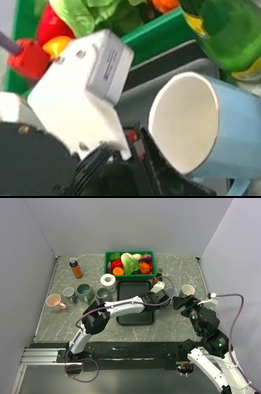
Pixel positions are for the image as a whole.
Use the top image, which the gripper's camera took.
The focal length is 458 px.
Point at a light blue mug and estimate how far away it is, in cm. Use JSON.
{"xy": [239, 137], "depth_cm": 34.2}
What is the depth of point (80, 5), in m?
0.553
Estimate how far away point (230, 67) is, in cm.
45.6
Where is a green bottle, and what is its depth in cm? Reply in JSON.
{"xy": [227, 15], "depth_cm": 40.7}
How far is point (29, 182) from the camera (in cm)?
18.6
